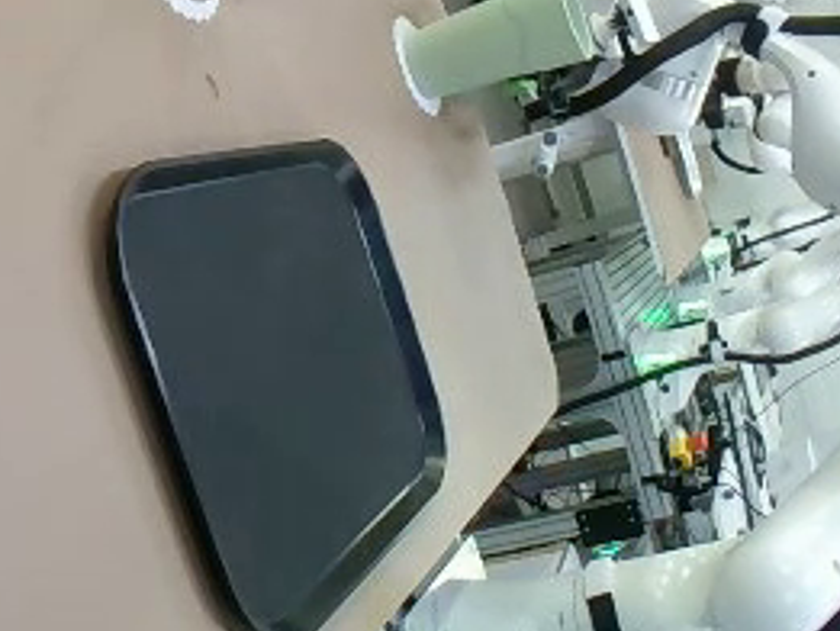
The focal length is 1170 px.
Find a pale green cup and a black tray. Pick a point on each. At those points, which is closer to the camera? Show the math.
Pale green cup: pixel (529, 27), depth ≈ 100.4 cm
Black tray: pixel (252, 259), depth ≈ 67.6 cm
Compare the depths: 67.6 < 100.4
Closer to the camera: black tray
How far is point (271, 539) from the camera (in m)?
0.627
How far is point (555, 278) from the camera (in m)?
2.730
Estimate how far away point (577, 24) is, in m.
0.995
